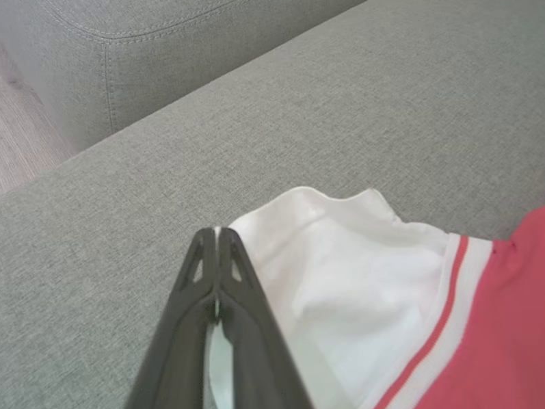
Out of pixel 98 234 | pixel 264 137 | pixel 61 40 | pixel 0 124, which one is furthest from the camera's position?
pixel 0 124

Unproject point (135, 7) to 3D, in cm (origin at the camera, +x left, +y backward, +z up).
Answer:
(13.3, -30.8, 19.3)

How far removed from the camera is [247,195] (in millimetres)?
189

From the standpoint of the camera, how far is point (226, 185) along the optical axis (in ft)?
0.627

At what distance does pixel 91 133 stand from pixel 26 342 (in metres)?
0.256

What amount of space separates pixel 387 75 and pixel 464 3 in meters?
0.158

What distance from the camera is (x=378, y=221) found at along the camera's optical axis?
18.4 cm

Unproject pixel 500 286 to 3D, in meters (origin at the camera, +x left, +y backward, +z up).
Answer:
(-0.113, -0.183, -0.041)

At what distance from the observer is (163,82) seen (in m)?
0.339

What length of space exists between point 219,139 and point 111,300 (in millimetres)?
115

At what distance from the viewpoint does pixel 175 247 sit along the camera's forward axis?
16.6 cm

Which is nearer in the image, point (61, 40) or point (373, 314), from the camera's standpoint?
point (373, 314)

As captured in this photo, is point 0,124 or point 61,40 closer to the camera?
point 61,40

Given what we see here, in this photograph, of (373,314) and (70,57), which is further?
(70,57)

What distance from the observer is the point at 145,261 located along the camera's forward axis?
0.160 metres

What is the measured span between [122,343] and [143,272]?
0.112ft

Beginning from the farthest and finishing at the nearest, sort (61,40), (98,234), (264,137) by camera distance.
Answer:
1. (61,40)
2. (264,137)
3. (98,234)

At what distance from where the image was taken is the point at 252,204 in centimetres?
18.6

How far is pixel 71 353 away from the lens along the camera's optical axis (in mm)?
133

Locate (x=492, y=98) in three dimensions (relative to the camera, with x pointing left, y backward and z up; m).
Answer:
(-0.156, -0.264, 0.076)

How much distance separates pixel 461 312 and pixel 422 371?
0.121 ft

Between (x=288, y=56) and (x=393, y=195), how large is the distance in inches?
5.49

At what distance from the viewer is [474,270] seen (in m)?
0.184
